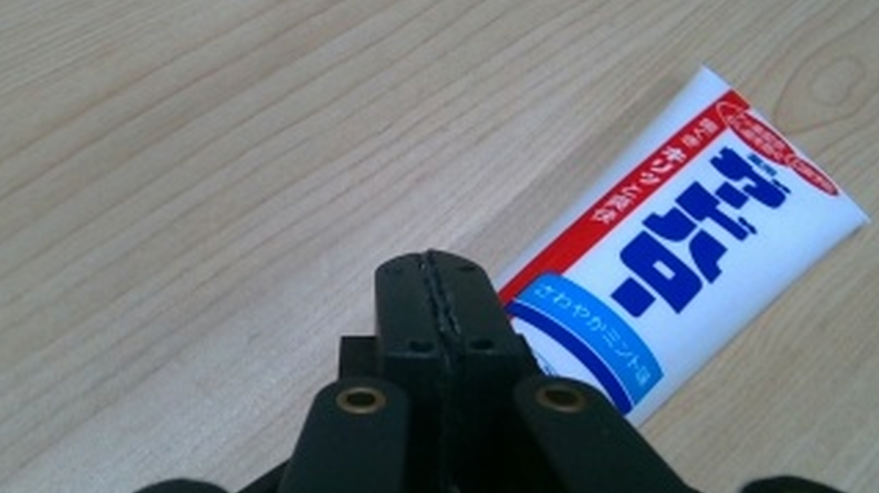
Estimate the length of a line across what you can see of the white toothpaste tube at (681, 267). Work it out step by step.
Physical size ≈ 4.8 cm
Endpoints: (597, 186), (742, 325)
Size in the image = √((742 − 597)² + (325 − 186)²) = 201 px
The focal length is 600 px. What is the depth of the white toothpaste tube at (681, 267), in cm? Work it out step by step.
Distance from the camera = focal length × physical size ÷ size in the image = 600 × 4.8 ÷ 201 = 14.3 cm
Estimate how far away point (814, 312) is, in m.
0.157
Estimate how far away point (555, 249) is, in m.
0.150
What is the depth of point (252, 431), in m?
0.138
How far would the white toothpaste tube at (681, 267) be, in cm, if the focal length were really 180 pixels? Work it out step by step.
Distance from the camera = focal length × physical size ÷ size in the image = 180 × 4.8 ÷ 201 = 4.3 cm
